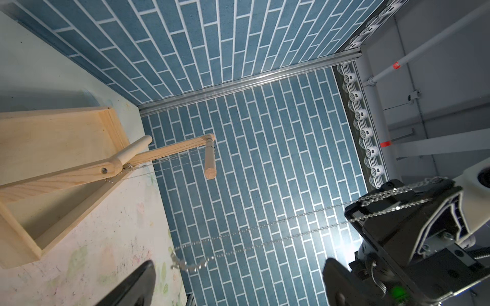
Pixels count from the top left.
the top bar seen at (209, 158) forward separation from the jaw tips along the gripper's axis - 8 in
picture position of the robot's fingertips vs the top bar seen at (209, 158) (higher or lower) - lower
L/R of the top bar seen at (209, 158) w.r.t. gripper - left
